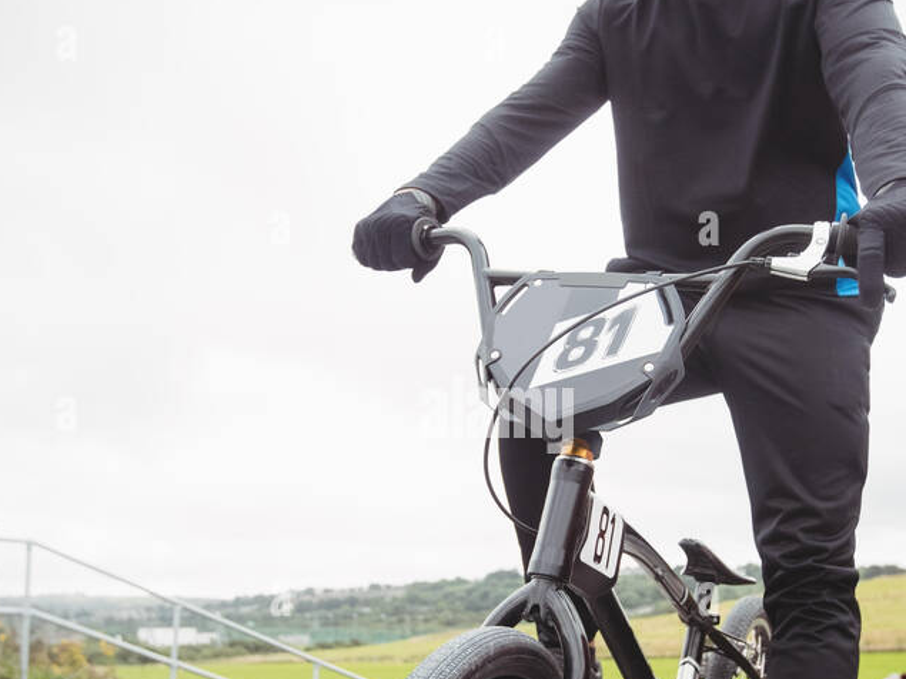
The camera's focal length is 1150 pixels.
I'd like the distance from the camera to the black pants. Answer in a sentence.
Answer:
The black pants appears at a camera distance of 144 cm.
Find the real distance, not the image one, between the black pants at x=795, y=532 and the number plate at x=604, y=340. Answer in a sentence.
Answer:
distance from the black pants at x=795, y=532 to the number plate at x=604, y=340 is roughly 36 cm
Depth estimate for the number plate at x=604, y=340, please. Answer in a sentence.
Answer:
The estimated depth of the number plate at x=604, y=340 from the camera is 131 cm.
